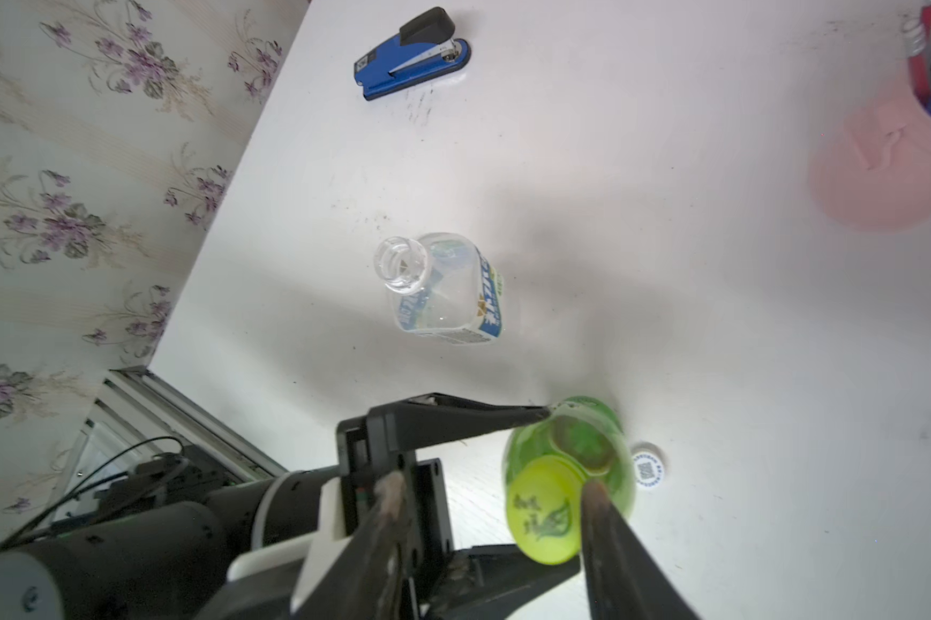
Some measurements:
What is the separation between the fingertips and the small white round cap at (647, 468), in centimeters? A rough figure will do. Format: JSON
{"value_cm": 27}
